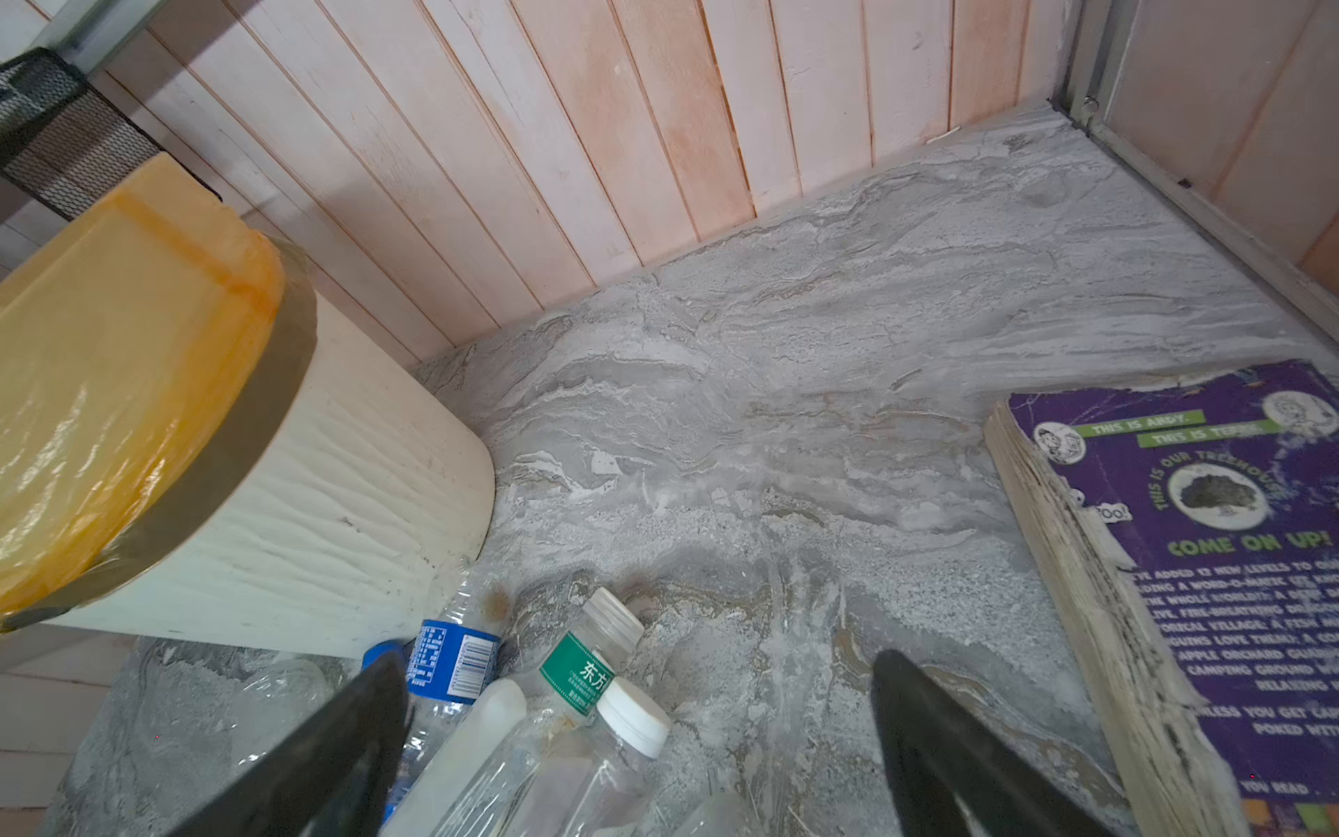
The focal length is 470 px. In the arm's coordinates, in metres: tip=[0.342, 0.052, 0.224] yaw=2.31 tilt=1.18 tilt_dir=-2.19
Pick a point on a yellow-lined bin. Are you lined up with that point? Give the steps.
Yellow-lined bin: at (347, 508)
Spot straight below the gripper: (811, 749)
Offset right in the image: about -0.248 m
Offset up in the image: about 0.126 m
Image right, in the arm's axes = (cos(yaw), sin(yaw)) = (cos(2.31), sin(2.31)) = (-0.674, 0.739)
Image up, in the arm's axes = (-sin(yaw), cos(yaw)) = (-0.739, -0.674)
Move = offset right * image right + offset up * image up = -0.248 * (-0.674, 0.739) + 0.126 * (-0.739, -0.674) = (0.074, -0.268) m
Target = tip + move = (0.342, 0.052) + (0.074, -0.268) = (0.416, -0.216) m
Length of the move = sqrt(0.074^2 + (-0.268)^2) = 0.278 m
Lined up (within 0.02 m)? 0.278 >= 0.02, so no
